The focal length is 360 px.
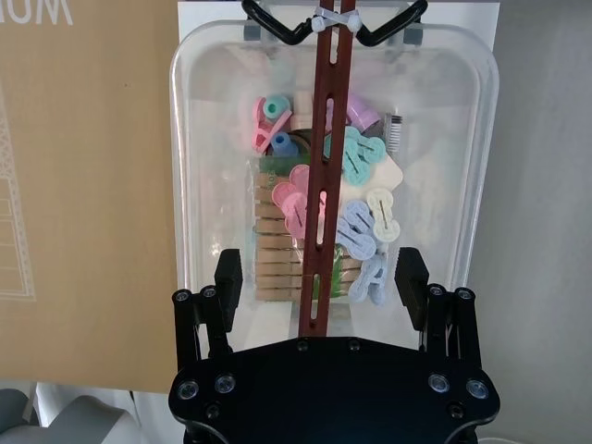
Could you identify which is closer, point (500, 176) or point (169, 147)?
point (169, 147)

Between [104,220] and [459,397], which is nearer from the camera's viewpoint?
[459,397]

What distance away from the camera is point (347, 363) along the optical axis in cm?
11.5

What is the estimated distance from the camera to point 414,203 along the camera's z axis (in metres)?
0.381

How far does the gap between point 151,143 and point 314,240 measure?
0.946ft

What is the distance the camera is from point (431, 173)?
37.5cm

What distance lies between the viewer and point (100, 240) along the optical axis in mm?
461

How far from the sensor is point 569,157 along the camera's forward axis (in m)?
0.918

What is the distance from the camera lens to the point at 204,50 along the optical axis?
0.243m

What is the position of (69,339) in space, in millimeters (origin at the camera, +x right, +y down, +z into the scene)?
(-318, 165, 509)

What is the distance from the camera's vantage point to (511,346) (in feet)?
3.516

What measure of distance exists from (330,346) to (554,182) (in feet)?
3.476

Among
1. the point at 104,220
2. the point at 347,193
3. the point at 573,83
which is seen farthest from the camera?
the point at 573,83

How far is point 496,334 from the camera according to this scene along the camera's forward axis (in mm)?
1066

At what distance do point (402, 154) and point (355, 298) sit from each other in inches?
6.20

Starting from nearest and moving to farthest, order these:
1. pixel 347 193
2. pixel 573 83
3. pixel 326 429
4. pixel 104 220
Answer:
pixel 326 429
pixel 347 193
pixel 104 220
pixel 573 83

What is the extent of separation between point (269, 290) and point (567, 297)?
3.363ft

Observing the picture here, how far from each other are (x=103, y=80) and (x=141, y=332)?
32.6 centimetres

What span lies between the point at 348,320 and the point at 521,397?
106.4 centimetres

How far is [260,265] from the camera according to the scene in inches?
14.85

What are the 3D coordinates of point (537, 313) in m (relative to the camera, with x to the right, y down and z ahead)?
(0.700, 0.261, 1.034)

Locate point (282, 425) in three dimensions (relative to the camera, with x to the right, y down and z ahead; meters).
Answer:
(-0.003, 0.055, 0.097)

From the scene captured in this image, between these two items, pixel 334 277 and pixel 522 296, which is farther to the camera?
pixel 522 296
